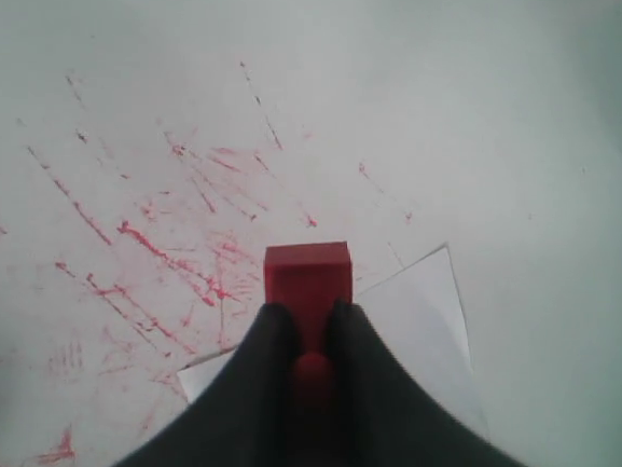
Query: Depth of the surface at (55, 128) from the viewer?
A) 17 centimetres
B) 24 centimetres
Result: A
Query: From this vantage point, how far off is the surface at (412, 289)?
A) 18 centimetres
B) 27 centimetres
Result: B
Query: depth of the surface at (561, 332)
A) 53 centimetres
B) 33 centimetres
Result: B
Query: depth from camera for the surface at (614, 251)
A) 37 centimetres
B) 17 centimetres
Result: A
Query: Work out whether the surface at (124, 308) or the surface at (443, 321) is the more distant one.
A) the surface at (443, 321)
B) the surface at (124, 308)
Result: A
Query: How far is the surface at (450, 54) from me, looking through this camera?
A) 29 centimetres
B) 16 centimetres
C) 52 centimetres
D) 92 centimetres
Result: A
